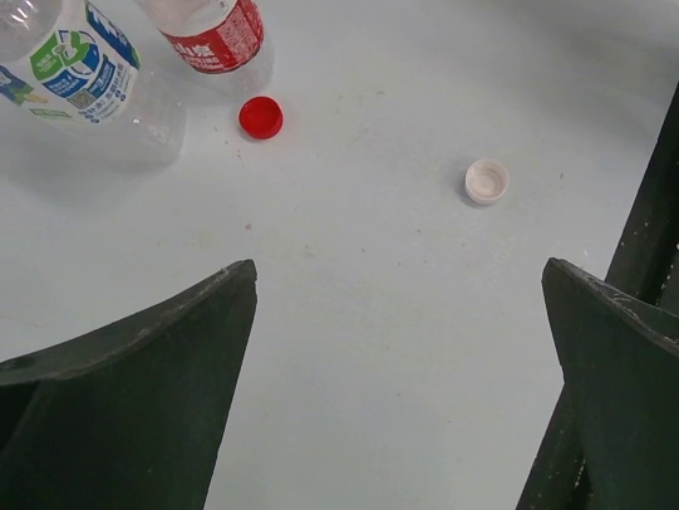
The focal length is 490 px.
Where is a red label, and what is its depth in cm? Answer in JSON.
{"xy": [226, 40], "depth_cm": 31.9}
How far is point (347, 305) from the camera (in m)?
0.345
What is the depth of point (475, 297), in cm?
34.5
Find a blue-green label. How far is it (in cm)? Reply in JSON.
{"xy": [69, 64], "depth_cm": 25.6}
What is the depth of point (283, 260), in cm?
35.4
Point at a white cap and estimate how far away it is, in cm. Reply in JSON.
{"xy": [486, 181], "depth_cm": 36.1}
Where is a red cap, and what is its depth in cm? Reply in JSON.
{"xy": [261, 117], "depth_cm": 37.6}
